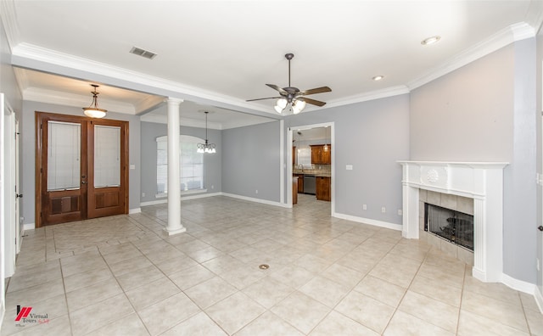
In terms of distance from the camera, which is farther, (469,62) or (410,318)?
(469,62)

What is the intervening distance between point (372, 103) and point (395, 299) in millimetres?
3885

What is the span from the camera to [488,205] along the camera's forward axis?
2721 millimetres

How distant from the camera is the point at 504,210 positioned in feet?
8.69

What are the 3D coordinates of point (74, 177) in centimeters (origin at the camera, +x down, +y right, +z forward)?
(23, -471, 533)

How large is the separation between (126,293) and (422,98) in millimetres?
5303

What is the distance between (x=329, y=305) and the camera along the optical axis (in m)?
2.24

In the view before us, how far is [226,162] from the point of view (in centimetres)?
898

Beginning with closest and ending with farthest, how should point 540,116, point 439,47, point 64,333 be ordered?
point 64,333 < point 540,116 < point 439,47

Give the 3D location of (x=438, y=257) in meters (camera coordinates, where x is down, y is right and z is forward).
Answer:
(1.33, 2.48, 3.32)

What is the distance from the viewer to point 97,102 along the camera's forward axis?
5.51 meters

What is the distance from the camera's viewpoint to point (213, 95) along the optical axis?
493cm

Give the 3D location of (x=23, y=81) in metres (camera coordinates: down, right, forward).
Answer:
(-1.62, -4.66, 4.18)

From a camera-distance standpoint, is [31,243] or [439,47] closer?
[439,47]

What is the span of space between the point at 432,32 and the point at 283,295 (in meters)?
3.45

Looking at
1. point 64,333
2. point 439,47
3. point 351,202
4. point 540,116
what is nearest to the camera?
point 64,333

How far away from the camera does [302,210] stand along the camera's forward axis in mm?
6594

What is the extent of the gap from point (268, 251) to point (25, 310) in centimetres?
275

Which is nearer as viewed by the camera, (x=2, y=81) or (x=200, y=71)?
(x=2, y=81)

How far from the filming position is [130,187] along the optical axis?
6.12 m

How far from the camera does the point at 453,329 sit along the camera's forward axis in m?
1.93

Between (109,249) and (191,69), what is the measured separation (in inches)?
128

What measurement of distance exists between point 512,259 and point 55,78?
7396 mm
